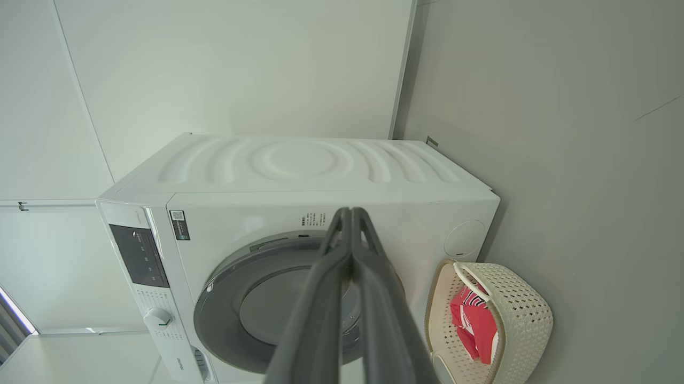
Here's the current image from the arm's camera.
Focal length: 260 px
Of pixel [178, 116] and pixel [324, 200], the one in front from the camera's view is pixel [324, 200].
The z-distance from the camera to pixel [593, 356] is 39 centimeters.
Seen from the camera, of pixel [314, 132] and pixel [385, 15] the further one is pixel [314, 132].
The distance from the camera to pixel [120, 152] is 93 centimeters.
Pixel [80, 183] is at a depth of 93 centimeters.
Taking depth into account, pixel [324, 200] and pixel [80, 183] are 102 centimeters apart.
